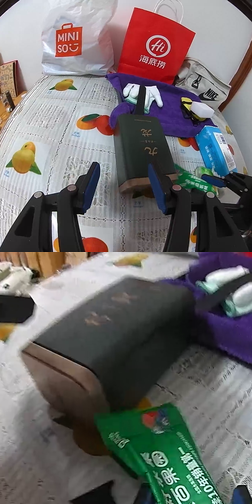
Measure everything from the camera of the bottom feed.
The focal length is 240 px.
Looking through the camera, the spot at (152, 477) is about 11.2cm away.
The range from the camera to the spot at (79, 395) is 14.2cm.
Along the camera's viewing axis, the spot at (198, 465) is 11.4cm out.
